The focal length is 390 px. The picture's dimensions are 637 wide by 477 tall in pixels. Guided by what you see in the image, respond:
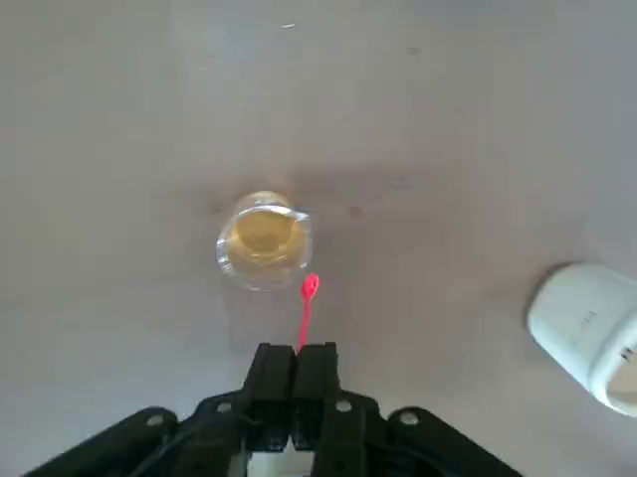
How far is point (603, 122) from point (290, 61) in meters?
0.36

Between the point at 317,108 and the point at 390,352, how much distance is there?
0.31 meters

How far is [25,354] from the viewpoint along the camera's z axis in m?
0.43

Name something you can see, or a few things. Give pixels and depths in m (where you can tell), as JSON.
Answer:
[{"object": "orange-amber solution", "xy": [264, 238], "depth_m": 0.407}, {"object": "thin red stick", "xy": [307, 310]}]

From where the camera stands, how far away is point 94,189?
38.5 centimetres

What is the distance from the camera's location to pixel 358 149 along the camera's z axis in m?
0.41

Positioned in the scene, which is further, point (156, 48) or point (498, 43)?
point (498, 43)

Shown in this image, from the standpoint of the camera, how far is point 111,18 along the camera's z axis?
13.42 inches

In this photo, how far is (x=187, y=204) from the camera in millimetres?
403

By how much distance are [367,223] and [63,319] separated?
0.36 meters

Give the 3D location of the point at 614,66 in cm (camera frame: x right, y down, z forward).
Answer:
(31.9, -19.3, 41.6)

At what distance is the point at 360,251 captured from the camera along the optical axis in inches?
17.60

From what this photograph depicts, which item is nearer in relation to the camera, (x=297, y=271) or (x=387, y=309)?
(x=297, y=271)

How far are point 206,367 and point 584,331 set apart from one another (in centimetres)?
43.3

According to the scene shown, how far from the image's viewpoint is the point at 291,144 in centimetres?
39.7

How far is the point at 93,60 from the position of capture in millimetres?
349

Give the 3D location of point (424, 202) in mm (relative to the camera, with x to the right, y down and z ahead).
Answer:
(117, -46, 438)

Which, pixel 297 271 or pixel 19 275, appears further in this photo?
pixel 19 275
